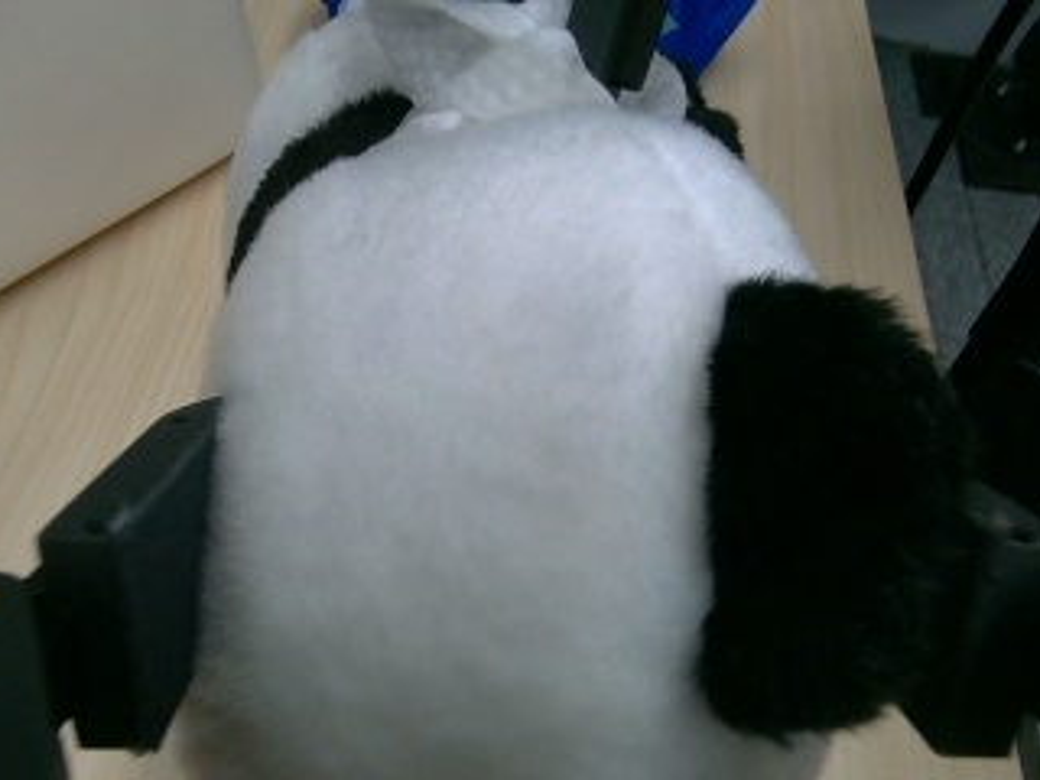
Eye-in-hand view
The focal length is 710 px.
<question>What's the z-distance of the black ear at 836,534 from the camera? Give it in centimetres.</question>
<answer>5.8 centimetres</answer>
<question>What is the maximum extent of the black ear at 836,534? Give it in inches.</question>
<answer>1.5 inches</answer>
